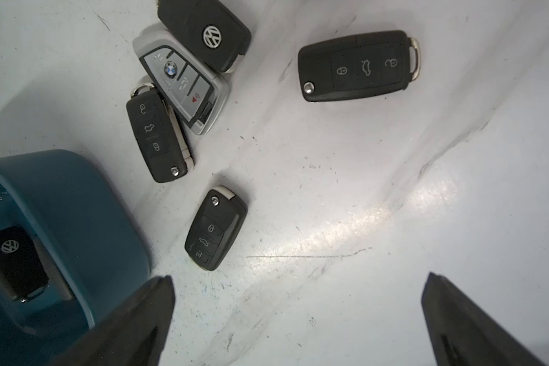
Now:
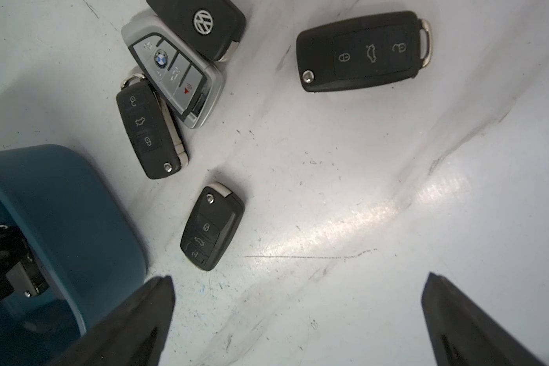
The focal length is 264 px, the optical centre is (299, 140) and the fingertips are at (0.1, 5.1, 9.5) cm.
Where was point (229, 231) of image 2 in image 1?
[232, 232]
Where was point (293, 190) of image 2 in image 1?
[293, 193]
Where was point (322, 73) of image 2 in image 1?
[322, 85]
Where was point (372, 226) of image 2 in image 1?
[367, 226]
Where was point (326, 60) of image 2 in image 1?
[325, 73]
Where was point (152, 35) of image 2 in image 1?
[163, 47]
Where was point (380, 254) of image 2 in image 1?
[374, 252]
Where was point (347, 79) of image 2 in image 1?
[344, 91]
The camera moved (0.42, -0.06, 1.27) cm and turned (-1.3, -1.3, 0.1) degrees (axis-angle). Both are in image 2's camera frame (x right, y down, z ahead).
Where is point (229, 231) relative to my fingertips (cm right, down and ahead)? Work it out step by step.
Match in image 1: (232, 232)
Lens distortion: small
With the camera's turn undone = (232, 232) rotated by (1.3, 1.3, -0.1) degrees = (239, 225)
Shift in x = 239 − 229 = 10 px
Pixels from centre = 239 − 299 = -60 px
Depth = (focal length × move right − pixels from centre × move ahead) / shift = (264 × 0.42 − (-60) × 1.27) / 10 = (110.88 − (-76.2)) / 10 = 187.08 / 10 = 18.7 cm
Right of the camera ≈ -4.9 cm
Down from the camera ≈ 6.0 cm
Offset = (right, down, depth) − fingertips = (-4.9, 6.0, 18.7) − (0.1, 5.1, 9.5) = (-5.0, 0.9, 9.2) cm
Between the fingers? no
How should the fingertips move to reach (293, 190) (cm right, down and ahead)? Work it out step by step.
Match in image 1: (293, 193)
Lens distortion: small
With the camera's turn undone = (293, 193) rotated by (1.3, 1.3, -0.1) degrees = (299, 187)
Shift in x = 299 − 293 = 6 px, too small to triangulate
Depth by eye ≈ 18.0 cm
Right of the camera ≈ -0.4 cm
Down from the camera ≈ 3.2 cm
Offset = (right, down, depth) − fingertips = (-0.4, 3.2, 18.0) − (0.1, 5.1, 9.5) = (-0.5, -1.9, 8.5) cm
Between the fingers? no
